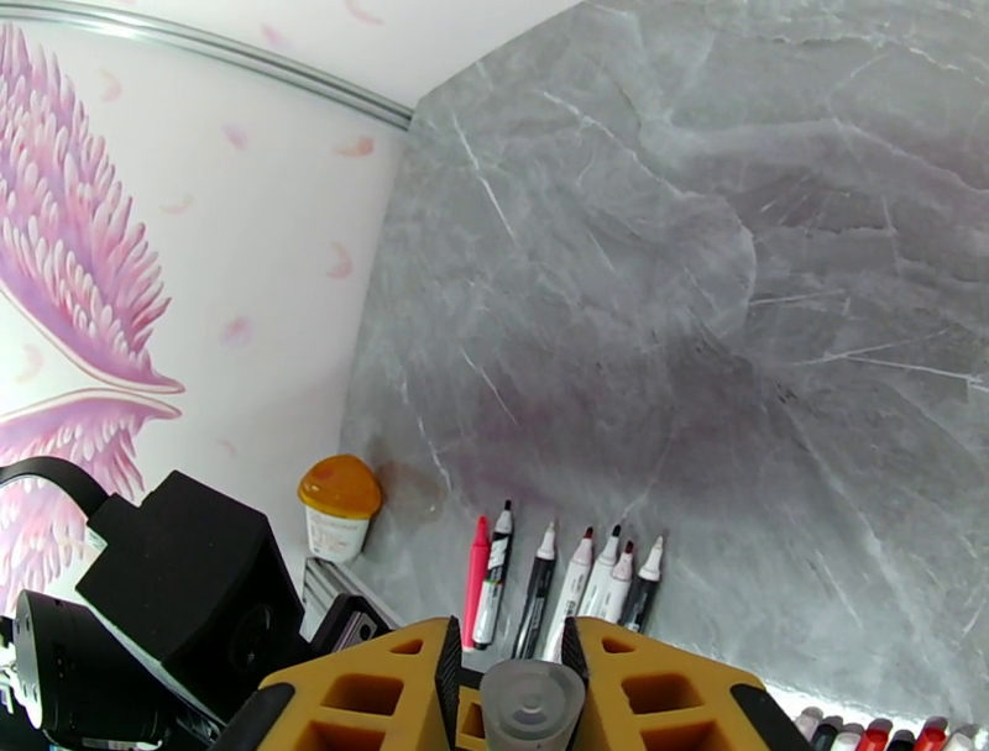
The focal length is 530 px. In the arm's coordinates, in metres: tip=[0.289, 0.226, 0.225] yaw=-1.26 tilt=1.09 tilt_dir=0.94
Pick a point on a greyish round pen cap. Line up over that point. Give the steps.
Greyish round pen cap: at (532, 704)
Spot straight below the gripper: (823, 554)
Gap right in the picture ≈ 0.016 m (as if seen from straight overhead; perspective puts the point's pixel left of the landing spot)
Gap up in the picture ≈ -0.008 m
Picture right, in the arm's axes = (cos(yaw), sin(yaw)) = (cos(-1.26), sin(-1.26)) = (0.306, -0.952)
Picture up, in the arm's axes = (-sin(yaw), cos(yaw)) = (0.952, 0.306)
Move = gap right · picture right + gap up · picture up = 0.016 · (0.306, -0.952) + (-0.008) · (0.952, 0.306) = (-0.003, -0.018) m
Goal = tip + move = (0.289, 0.226) + (-0.003, -0.018) = (0.286, 0.208) m
Length of the move = √((-0.003)² + (-0.018)²) = 0.018 m
Lined up before the move (within 0.02 m)? 0.018 < 0.02, so yes
